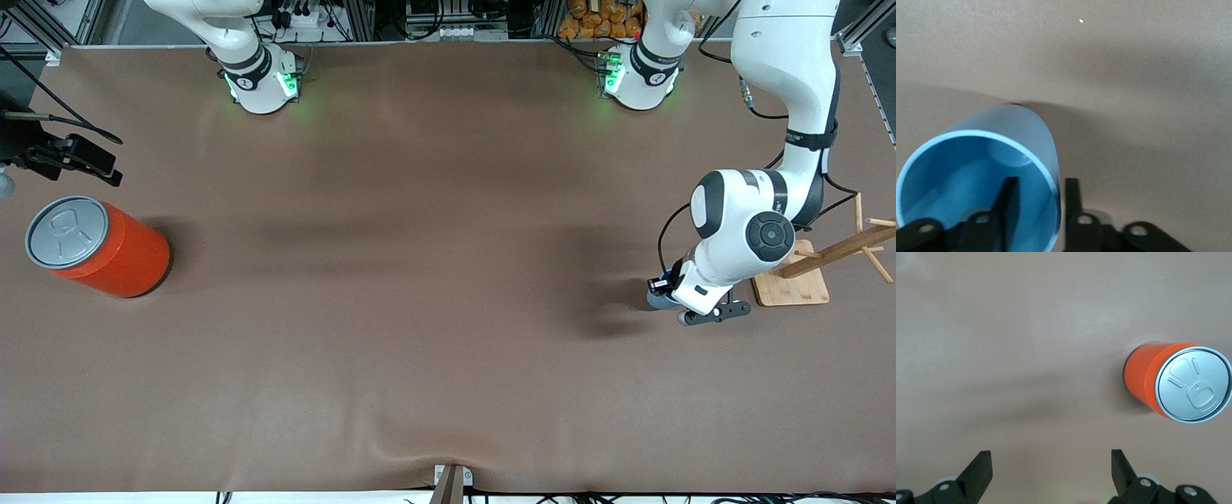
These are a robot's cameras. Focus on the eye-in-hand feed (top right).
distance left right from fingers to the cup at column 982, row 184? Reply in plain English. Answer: To be in line with the cup at column 982, row 184, the fingertips should slide 0.04 m to the left.
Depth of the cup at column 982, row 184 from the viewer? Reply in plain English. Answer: The cup at column 982, row 184 lies at roughly 0.22 m from the camera.
